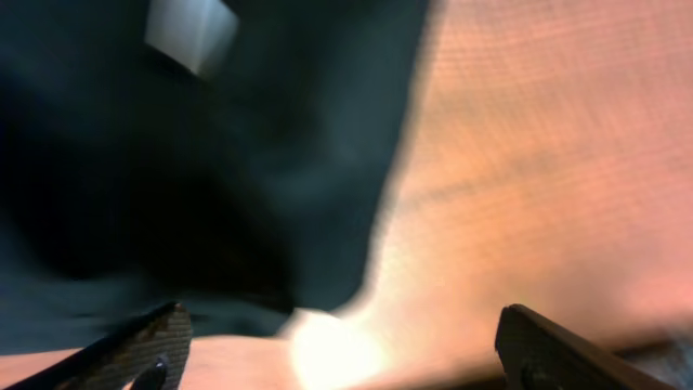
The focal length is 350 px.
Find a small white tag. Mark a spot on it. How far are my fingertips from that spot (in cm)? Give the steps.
Where the fingertips would meet: pixel (342, 322), depth ≈ 9.5 cm
Small white tag: pixel (190, 33), depth ≈ 13.8 cm
Forward = object depth − fingertip depth = 13.8 − 9.5 = 4.3 cm
Right of the fingertips ≈ -6.0 cm
Down from the fingertips ≈ -9.8 cm
Distance = √(forward² + right² + down²) = √(4.3² + (-6.0)² + (-9.8)²) = 12.3 cm
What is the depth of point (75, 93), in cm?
14.1
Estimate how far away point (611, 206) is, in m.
0.235
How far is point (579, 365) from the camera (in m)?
0.063
